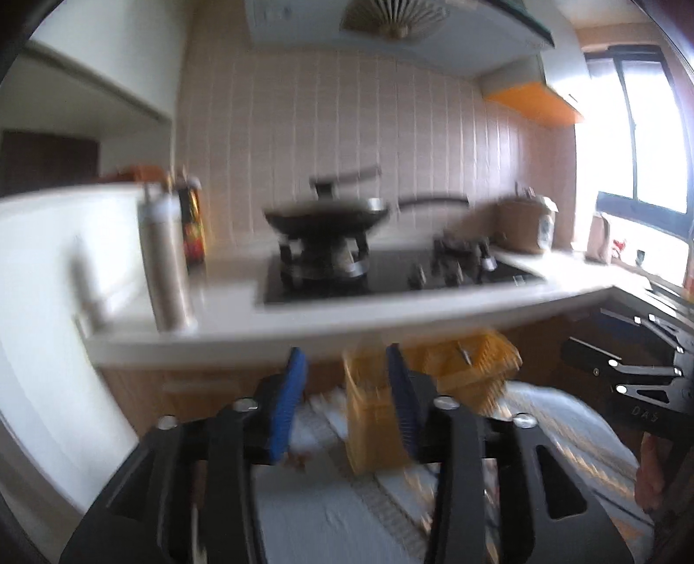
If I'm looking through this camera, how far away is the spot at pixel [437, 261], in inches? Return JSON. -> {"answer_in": 28.4}
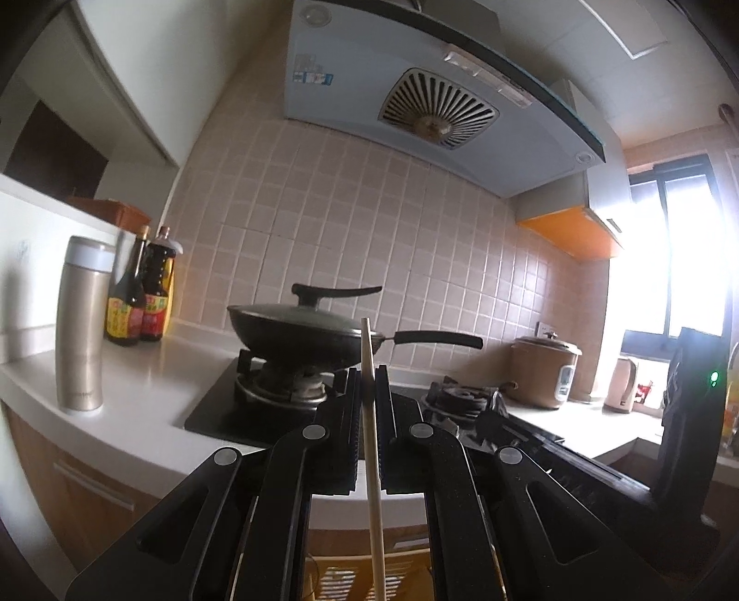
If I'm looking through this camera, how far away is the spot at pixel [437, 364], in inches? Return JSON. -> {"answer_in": 37.1}
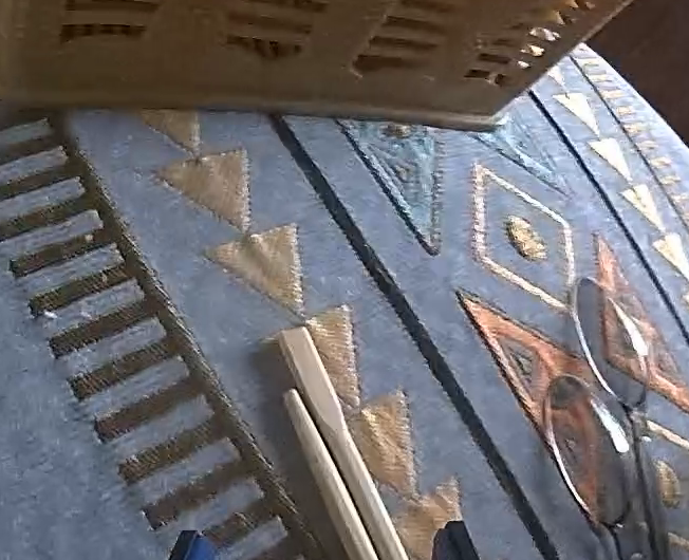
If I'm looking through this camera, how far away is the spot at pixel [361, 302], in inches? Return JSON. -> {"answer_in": 6.9}
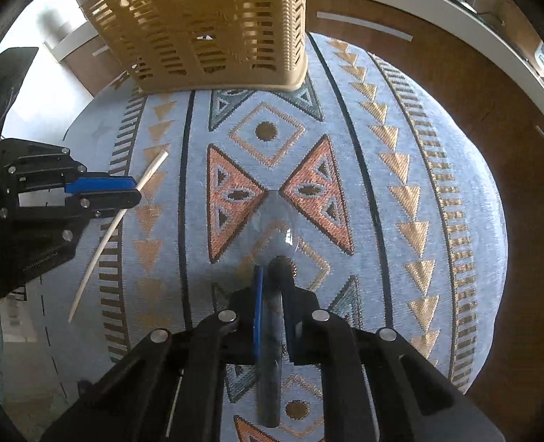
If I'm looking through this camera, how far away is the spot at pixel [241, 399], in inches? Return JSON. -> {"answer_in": 4.3}
